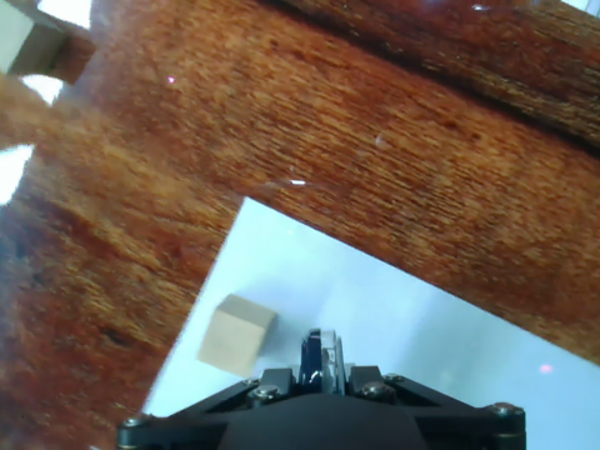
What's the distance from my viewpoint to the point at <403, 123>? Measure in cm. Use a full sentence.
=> Looking through the camera, the point at <403, 123> is about 29.6 cm away.
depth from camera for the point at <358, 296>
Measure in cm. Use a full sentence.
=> The point at <358, 296> lies at roughly 31.2 cm from the camera.
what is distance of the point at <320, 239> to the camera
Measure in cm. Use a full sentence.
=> The estimated depth of the point at <320, 239> from the camera is 31.1 cm.
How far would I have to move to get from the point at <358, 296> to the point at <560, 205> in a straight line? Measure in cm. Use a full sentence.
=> Measured point to point, the point at <358, 296> and the point at <560, 205> are 11.8 cm apart.
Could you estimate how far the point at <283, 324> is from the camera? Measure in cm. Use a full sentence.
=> In this image, the depth of the point at <283, 324> is roughly 32.1 cm.
